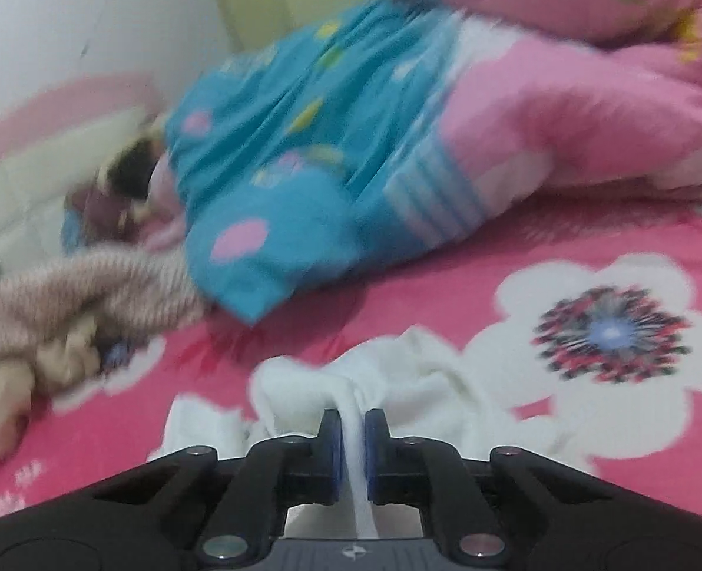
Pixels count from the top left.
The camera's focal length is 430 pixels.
the spot at column 130, row 75 depth ... 1327 millimetres
the spot at column 535, row 487 z distance from camera ... 67 millimetres
depth separation the spot at column 510, row 324 to the spot at column 355, row 221 ... 95 millimetres
depth at the spot at column 328, row 50 ... 685 millimetres
the spot at column 701, row 373 depth ... 238 millimetres
camera-to-spot at column 12, row 442 distance ... 386 millimetres
